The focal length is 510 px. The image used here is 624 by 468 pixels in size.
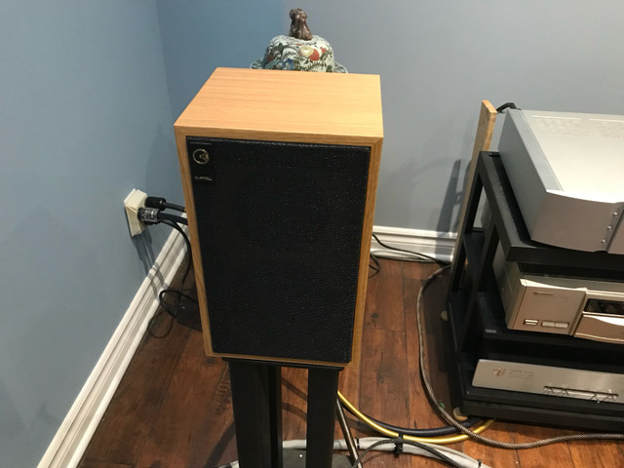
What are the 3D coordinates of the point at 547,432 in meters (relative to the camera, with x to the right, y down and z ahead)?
(0.50, 0.42, 1.07)

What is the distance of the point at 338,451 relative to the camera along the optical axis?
3.34 ft

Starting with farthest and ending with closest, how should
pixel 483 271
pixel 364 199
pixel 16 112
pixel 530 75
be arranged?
1. pixel 530 75
2. pixel 483 271
3. pixel 16 112
4. pixel 364 199

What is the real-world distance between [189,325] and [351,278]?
2.86 feet

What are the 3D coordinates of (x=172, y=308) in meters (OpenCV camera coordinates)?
(-0.37, 0.20, 1.35)

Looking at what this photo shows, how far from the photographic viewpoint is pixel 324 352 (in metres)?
0.60

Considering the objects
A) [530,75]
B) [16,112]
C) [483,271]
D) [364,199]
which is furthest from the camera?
[530,75]

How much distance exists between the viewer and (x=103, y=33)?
994 millimetres

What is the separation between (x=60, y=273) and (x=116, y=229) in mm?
216

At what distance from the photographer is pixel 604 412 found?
40.2 inches

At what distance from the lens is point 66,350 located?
0.95m

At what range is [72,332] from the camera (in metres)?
0.97

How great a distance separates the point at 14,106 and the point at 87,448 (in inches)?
26.6

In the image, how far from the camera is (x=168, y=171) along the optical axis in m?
1.37

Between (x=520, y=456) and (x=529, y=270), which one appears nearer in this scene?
(x=529, y=270)

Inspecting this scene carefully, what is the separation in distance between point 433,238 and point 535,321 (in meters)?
0.63

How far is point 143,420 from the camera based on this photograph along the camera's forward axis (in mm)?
1076

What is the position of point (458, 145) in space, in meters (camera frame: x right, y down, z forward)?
(0.39, -0.23, 1.33)

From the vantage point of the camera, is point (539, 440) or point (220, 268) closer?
point (220, 268)

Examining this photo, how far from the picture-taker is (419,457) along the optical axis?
102 cm

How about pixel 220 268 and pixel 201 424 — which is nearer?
pixel 220 268

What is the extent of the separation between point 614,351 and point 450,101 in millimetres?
675

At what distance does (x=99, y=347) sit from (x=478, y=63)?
3.55 feet
